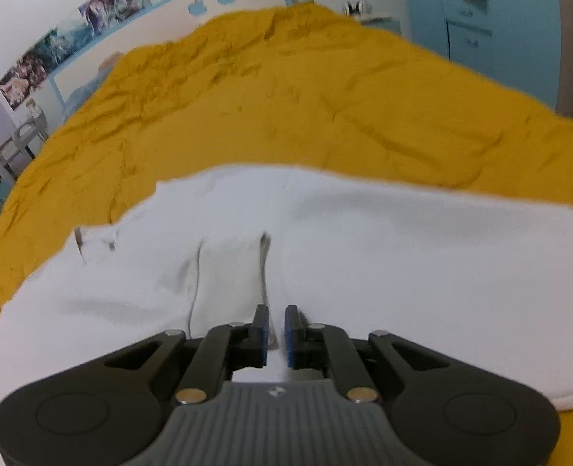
In the actual world, the point at (109, 33) is how far from the point at (450, 175), in cm? 188.6
Can you tell me which is farther away, the point at (81, 95) or the point at (450, 175)? point at (81, 95)
Estimate how far from the lens the point at (277, 60) is. Give it in cm. 65.4
What depth would a depth sensor at the camera report for the point at (109, 33), in cm? 117.4
Could you estimate how far the point at (441, 81) is from the camera, in cm? 35.1
Give the range difference of the point at (180, 67) relative to the point at (150, 167). Give it in cm. 55.1
Kindly provide the distance between the point at (81, 95) and the point at (150, 167). Give it in cm. 114.4
